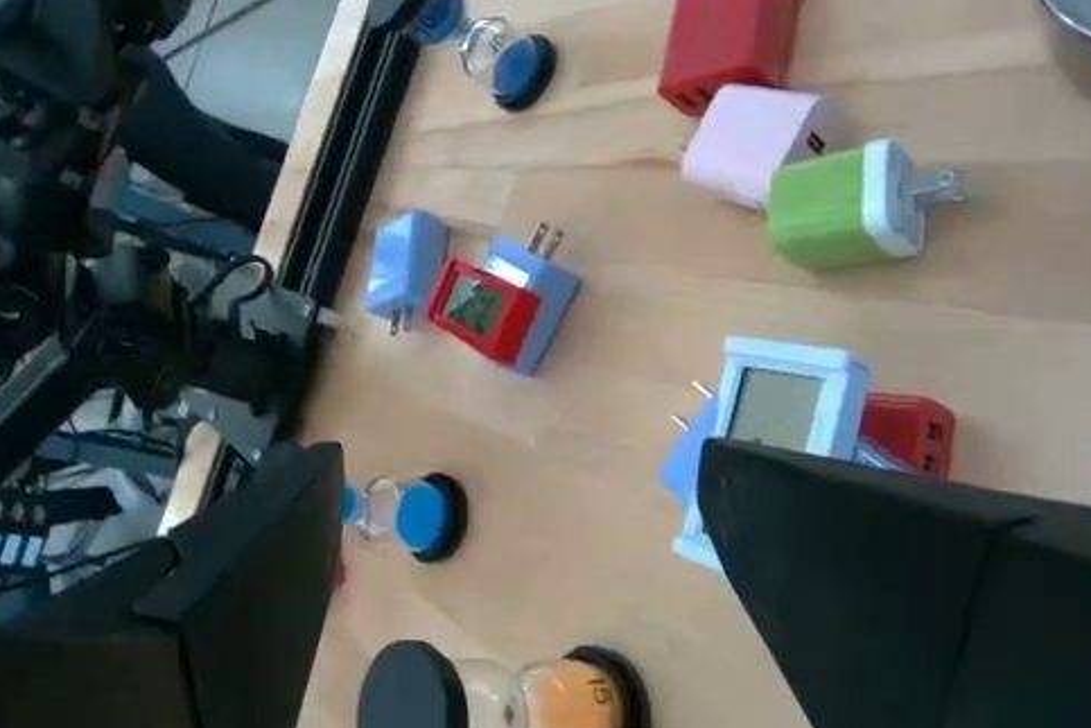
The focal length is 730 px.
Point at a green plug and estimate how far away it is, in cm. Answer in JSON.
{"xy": [850, 204], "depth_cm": 22.6}
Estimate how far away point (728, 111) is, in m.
0.278
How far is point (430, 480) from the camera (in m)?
0.385
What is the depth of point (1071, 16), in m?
0.192
